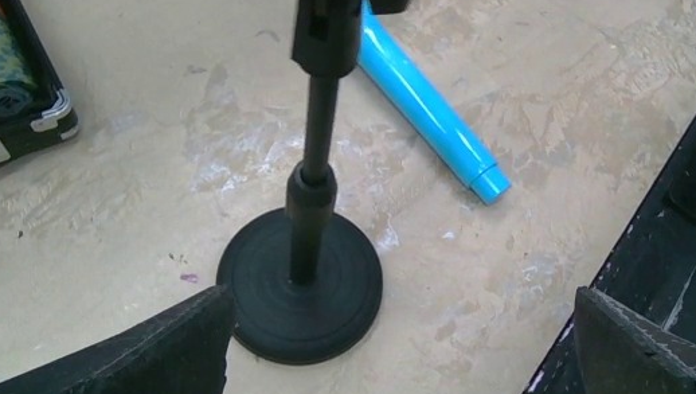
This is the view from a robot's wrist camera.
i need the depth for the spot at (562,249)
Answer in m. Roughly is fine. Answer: 0.44 meters
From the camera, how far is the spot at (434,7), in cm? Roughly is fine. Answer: 55 centimeters
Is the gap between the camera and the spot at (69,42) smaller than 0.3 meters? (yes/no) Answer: No
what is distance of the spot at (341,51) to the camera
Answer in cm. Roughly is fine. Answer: 18 centimeters
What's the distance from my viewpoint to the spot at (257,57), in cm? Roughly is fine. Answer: 49 centimeters
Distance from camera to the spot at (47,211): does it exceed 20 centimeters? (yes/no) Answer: Yes
